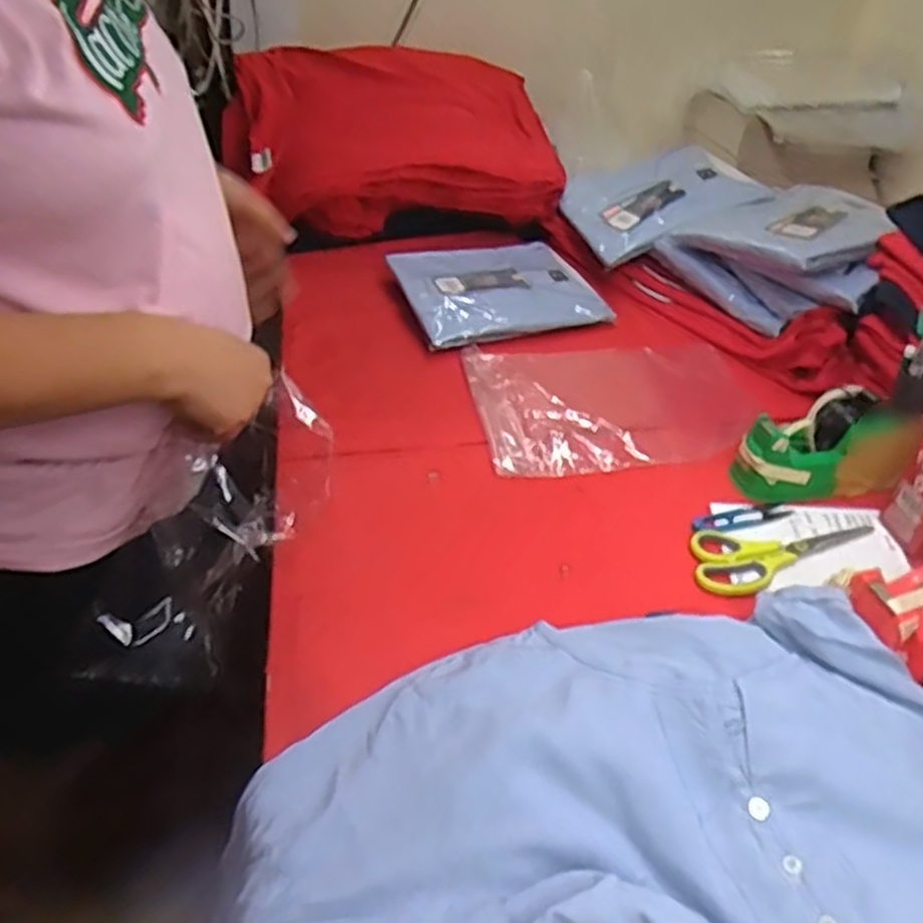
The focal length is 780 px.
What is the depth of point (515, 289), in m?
1.05
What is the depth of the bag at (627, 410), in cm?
89.1
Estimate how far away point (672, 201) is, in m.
1.12
